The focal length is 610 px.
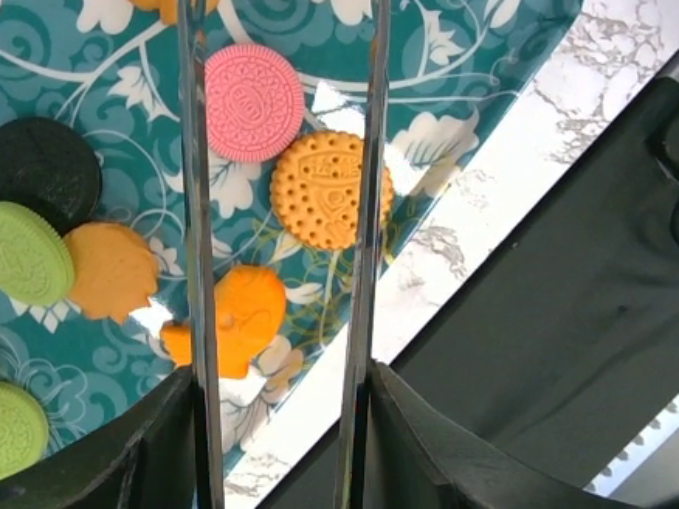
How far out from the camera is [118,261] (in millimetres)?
227

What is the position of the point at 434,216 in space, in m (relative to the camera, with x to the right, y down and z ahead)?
(0.041, -0.016, 0.270)

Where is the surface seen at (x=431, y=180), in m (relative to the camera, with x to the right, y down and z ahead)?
(0.037, -0.030, 0.256)

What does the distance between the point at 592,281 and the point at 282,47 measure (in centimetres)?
17.0

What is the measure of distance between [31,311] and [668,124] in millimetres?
278

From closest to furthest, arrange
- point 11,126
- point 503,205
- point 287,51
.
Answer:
1. point 11,126
2. point 287,51
3. point 503,205

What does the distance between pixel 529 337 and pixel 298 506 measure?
5.23 inches

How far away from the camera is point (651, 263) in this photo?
0.934 ft

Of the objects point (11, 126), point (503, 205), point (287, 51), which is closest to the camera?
point (11, 126)

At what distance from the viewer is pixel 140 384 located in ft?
0.84

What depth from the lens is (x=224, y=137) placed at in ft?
0.78

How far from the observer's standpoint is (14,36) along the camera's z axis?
0.742 feet

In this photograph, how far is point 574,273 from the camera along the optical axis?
0.28 meters

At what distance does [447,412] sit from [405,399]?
175 mm

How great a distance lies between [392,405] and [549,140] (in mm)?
194

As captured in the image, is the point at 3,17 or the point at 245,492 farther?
the point at 245,492

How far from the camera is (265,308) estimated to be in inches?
9.47

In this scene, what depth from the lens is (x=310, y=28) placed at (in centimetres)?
24.4

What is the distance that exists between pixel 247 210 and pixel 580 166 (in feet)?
0.48

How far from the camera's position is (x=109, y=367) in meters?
0.25

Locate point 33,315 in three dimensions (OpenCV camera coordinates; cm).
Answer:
(-12.8, 2.5, 24.3)

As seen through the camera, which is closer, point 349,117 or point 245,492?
point 349,117

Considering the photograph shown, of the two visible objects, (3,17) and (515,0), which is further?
(515,0)
